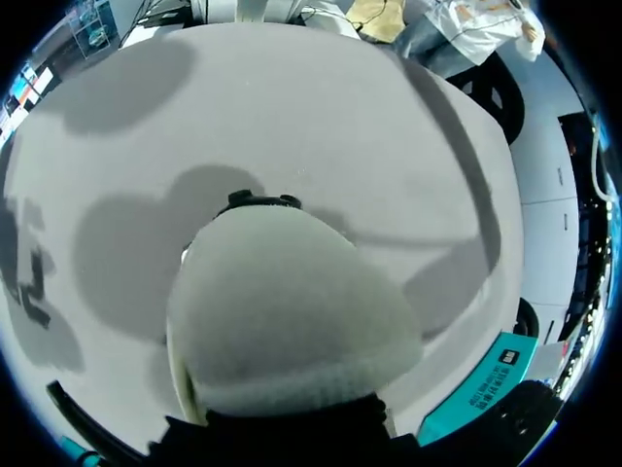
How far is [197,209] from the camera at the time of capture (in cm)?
12.5

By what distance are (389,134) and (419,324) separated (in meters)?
0.20

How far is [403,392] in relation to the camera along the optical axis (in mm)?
179

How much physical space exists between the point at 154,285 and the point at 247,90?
0.548ft

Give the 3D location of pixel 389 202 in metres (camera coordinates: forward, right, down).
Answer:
(0.174, 0.077, -0.027)

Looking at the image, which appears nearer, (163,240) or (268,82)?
(163,240)

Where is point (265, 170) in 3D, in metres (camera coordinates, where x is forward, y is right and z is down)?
(0.141, -0.027, -0.044)

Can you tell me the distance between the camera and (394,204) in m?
0.18

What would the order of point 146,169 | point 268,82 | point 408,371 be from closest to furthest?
1. point 146,169
2. point 268,82
3. point 408,371

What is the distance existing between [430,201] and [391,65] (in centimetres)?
20.1

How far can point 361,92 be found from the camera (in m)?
0.17

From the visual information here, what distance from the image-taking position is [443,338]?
20.2 cm

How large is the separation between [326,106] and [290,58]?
0.07m

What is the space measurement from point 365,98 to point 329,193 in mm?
120

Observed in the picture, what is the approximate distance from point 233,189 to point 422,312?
0.717 ft

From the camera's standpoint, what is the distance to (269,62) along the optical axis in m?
0.14

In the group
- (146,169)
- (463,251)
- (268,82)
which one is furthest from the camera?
(463,251)

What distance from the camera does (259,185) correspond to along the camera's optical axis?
0.456ft

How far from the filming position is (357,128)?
0.551 feet

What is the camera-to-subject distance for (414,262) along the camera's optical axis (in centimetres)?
18.2

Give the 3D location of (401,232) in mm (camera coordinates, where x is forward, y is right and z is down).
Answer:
(178, 91, -1)

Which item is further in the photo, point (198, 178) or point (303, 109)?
point (303, 109)

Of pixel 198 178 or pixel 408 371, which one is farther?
pixel 408 371
